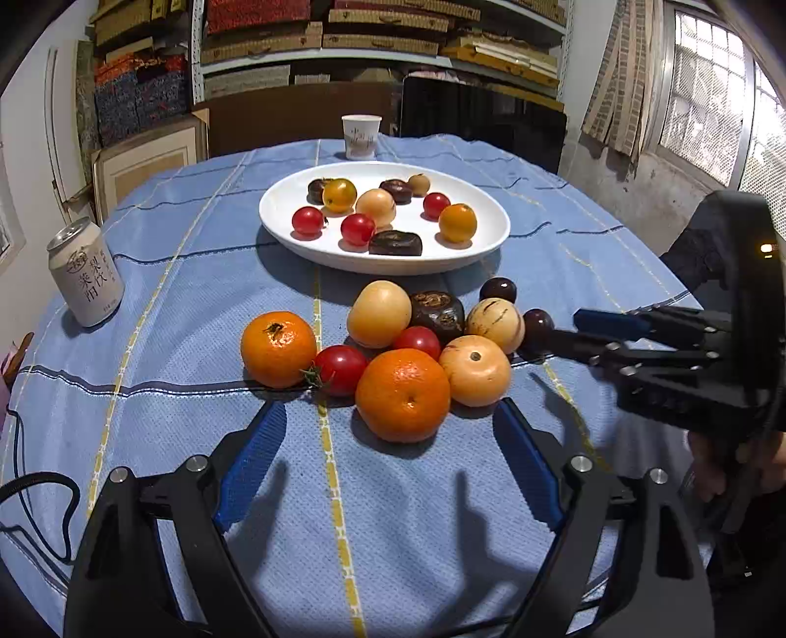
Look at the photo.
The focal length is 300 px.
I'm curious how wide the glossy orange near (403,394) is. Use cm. 4.6 cm wide.
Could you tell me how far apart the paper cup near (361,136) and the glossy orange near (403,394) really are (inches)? Estimated: 19.4 in.
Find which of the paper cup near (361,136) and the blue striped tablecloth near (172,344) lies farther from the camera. The paper cup, I'd say.
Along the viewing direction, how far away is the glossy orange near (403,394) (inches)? The camera is 5.2 in from the glossy orange near (403,394).
